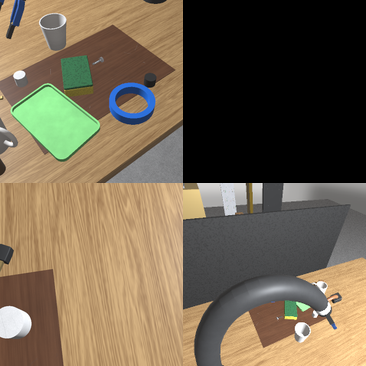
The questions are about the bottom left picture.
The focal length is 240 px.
range to the plug @ (2, 257): 252 millimetres
lens-to-cap @ (11, 323) distance: 214 millimetres
the spot at (77, 240) depth from viewpoint: 270 millimetres
straight-line distance the cap @ (11, 323) to the spot at (51, 295): 54 millimetres
the spot at (159, 223) depth value: 275 millimetres
the spot at (20, 285) distance from lens: 255 millimetres
